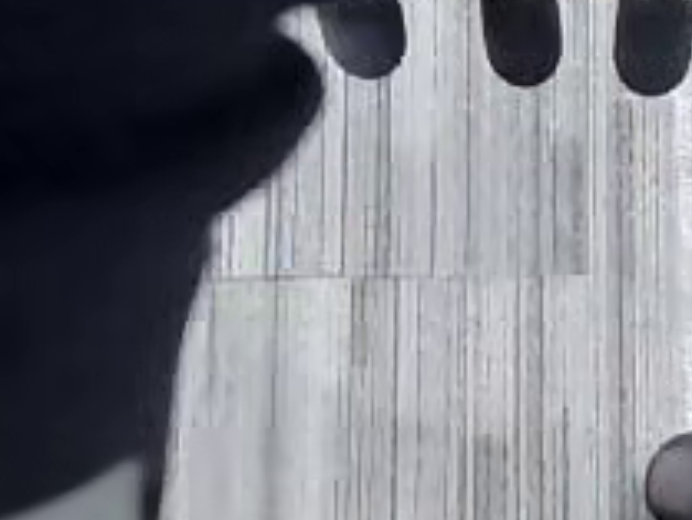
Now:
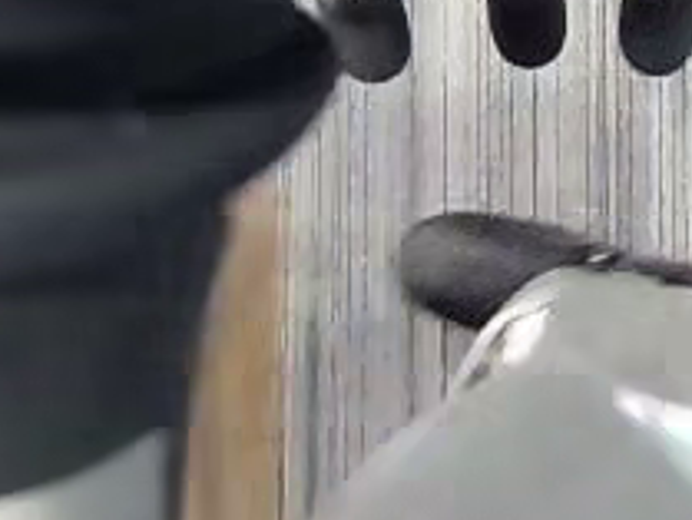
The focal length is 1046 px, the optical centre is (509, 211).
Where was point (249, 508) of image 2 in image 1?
out of view
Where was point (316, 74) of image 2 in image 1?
on the gripper
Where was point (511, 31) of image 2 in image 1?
on the gripper
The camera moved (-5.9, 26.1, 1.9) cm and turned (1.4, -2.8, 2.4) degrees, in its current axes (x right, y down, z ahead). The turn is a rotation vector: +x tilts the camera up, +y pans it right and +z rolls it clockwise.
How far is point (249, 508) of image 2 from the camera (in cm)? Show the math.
In image 1: out of view, so can't triangulate
Depth by eye: about 62.2 cm
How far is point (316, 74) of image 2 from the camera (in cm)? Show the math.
In image 1: it moves with the camera, so can't triangulate
Depth by eye: about 6.7 cm
